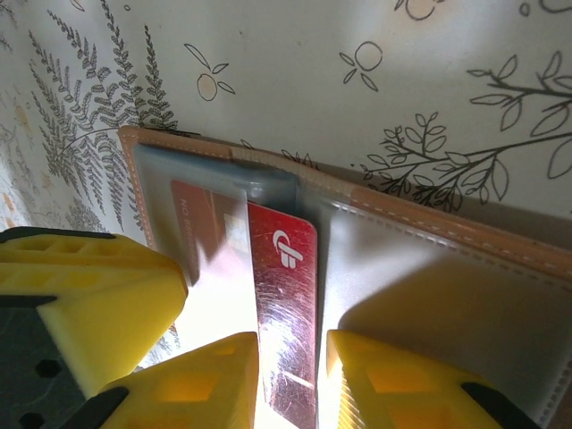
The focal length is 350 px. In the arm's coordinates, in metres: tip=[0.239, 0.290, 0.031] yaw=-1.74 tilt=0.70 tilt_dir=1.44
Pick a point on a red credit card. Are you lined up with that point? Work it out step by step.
Red credit card: pixel (286, 286)
Going straight down, the gripper lands at: (311, 329)
Error right in the image ≈ -0.007 m
Error up in the image ≈ 0.012 m
Image right, in the arm's axes = (cos(yaw), sin(yaw)) = (cos(-1.74), sin(-1.74)) = (-0.168, -0.986)
Image up, in the arm's axes = (-sin(yaw), cos(yaw)) = (0.986, -0.168)
Move = error right × image right + error up × image up = -0.007 × (-0.168, -0.986) + 0.012 × (0.986, -0.168) = (0.013, 0.005) m
Goal = tip + move = (0.239, 0.290) + (0.013, 0.005) = (0.252, 0.295) m
Length of the move = √(0.013² + 0.005²) = 0.014 m
Lined up (within 0.02 m)? 0.014 < 0.02, so yes
